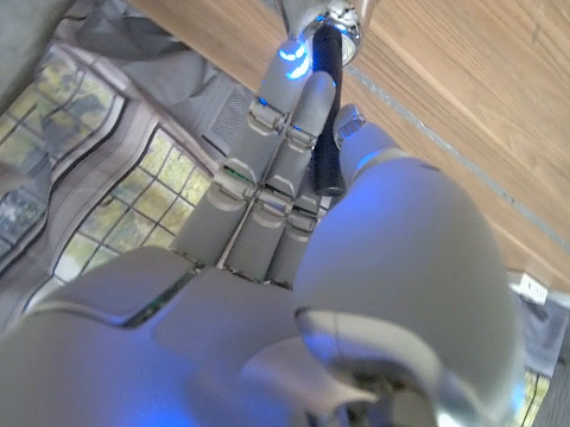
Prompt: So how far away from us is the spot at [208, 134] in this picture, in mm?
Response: around 616 millimeters

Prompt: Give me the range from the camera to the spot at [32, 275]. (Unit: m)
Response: around 0.473 meters

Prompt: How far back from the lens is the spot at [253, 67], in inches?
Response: around 21.5 inches

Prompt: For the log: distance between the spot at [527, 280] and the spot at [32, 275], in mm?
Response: around 1242 millimeters

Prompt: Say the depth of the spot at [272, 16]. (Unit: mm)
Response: around 405 millimeters

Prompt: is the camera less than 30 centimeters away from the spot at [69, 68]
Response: no

